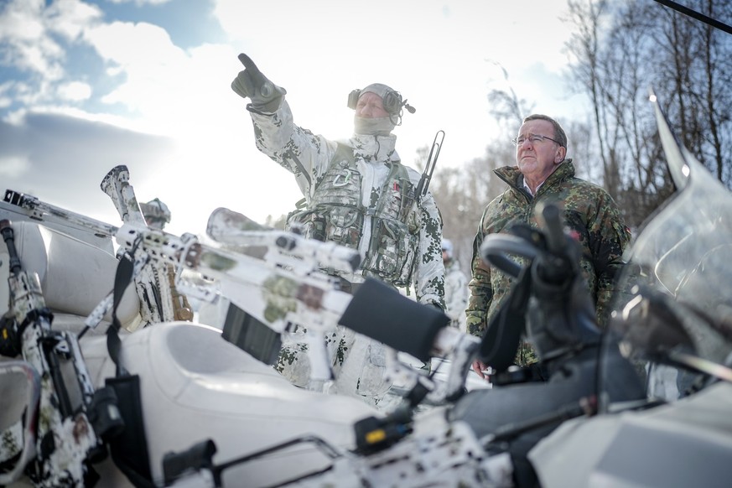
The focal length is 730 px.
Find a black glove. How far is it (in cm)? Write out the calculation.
Location: (257, 87)
Edges: (239, 54), (277, 108)
Apparent span = sqrt((277 - 239)**2 + (108 - 54)**2) = 66 px
True span ~ 19.5 cm
Distance = focal length * true span / apparent span = 730 * 19.5 / 66 = 215.7 cm
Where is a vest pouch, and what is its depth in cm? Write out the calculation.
Location: (391, 251)
Edges: (389, 220), (394, 284)
Apparent span = sqrt((394 - 389)**2 + (284 - 220)**2) = 64 px
True span ~ 23.0 cm
Distance = focal length * true span / apparent span = 730 * 23.0 / 64 = 262.3 cm
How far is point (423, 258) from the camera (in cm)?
269.3
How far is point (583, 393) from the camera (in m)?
1.251
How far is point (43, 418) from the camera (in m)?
1.575
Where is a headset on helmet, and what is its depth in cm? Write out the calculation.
Location: (386, 96)
Edges: (349, 93), (413, 107)
Apparent span = sqrt((413 - 349)**2 + (107 - 93)**2) = 66 px
True span ~ 24.7 cm
Distance = focal length * true span / apparent span = 730 * 24.7 / 66 = 273.2 cm
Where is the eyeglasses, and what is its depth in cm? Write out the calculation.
Location: (532, 139)
Edges: (511, 140), (561, 142)
Apparent span = sqrt((561 - 511)**2 + (142 - 140)**2) = 50 px
True span ~ 16.5 cm
Distance = focal length * true span / apparent span = 730 * 16.5 / 50 = 240.9 cm
